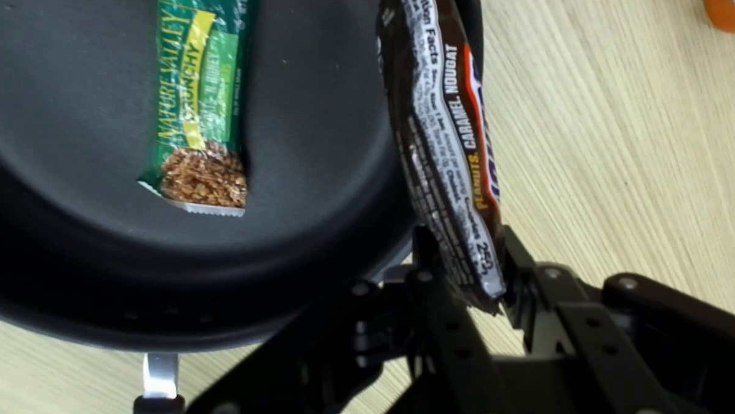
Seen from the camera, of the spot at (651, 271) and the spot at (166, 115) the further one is the spot at (651, 271).
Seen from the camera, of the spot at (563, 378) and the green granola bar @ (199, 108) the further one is the green granola bar @ (199, 108).
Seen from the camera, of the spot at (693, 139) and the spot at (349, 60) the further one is the spot at (693, 139).
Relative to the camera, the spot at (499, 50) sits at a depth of 26 cm.
